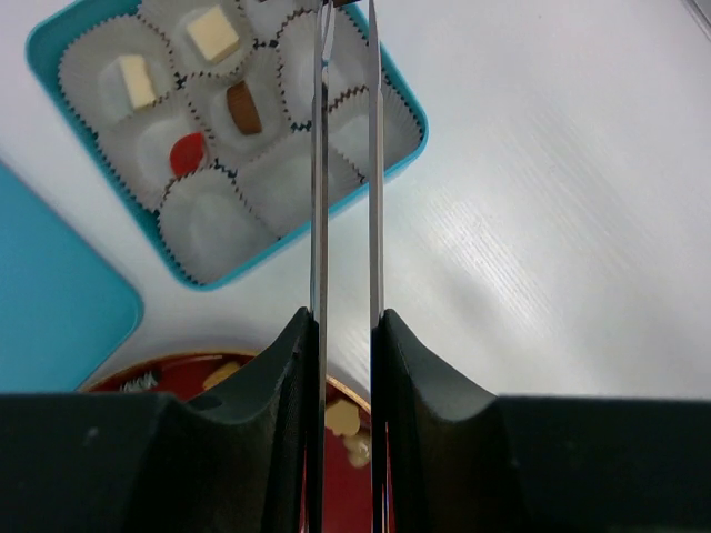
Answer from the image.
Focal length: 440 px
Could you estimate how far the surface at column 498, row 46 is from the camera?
32.5 cm.
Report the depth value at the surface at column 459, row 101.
32.4 cm.
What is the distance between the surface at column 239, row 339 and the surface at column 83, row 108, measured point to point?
18.6 cm.
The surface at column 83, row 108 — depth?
28.3 cm.
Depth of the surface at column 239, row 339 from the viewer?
31.9 cm.
